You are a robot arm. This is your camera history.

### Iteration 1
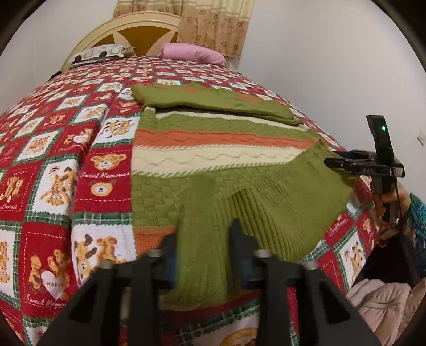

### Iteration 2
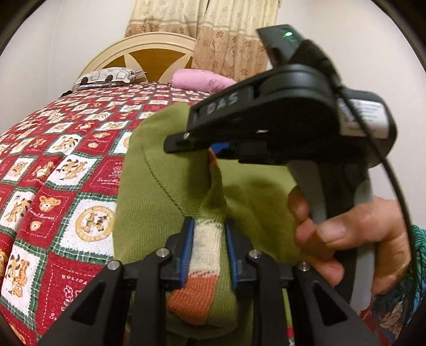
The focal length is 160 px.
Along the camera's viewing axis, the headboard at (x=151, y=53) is 111.8 cm out.
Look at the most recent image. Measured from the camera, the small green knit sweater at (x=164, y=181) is 13.0 cm away.
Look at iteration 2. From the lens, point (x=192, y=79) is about 97.1 cm away.
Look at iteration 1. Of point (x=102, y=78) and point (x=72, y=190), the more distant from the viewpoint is point (x=102, y=78).
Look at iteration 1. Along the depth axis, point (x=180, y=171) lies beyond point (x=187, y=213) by 3.7 cm.
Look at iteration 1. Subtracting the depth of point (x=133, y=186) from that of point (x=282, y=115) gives 22.8 cm.
